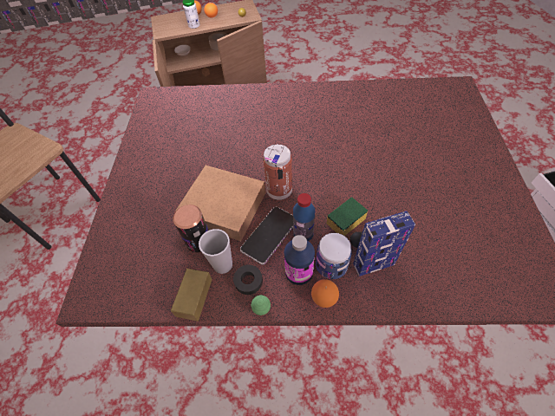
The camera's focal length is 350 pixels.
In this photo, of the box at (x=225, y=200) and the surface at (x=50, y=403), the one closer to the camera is the box at (x=225, y=200).
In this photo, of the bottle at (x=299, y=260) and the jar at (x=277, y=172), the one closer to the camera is the bottle.
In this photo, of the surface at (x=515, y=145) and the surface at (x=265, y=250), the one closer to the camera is the surface at (x=265, y=250).
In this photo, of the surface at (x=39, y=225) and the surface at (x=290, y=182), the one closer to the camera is the surface at (x=290, y=182).
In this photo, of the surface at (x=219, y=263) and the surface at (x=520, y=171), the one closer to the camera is the surface at (x=219, y=263).
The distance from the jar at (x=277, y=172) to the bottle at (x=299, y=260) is 9.5 in.
